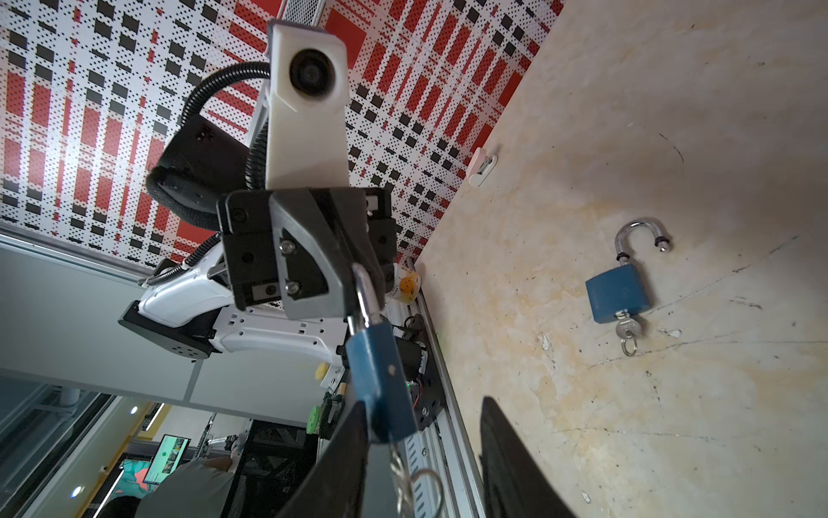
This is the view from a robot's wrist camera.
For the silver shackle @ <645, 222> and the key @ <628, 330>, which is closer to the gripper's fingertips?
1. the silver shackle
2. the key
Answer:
2
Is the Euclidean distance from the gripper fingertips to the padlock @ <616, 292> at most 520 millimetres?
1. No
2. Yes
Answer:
2
